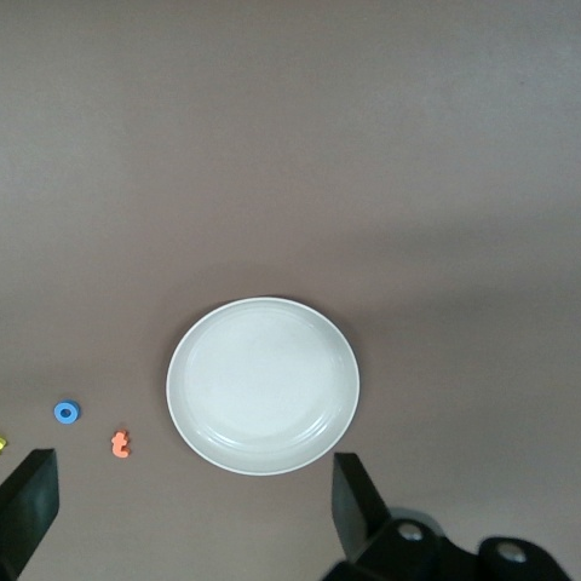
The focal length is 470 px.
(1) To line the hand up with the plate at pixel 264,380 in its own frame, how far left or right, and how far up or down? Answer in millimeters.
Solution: right: 50, down: 73
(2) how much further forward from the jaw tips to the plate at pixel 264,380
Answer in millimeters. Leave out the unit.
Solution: 329
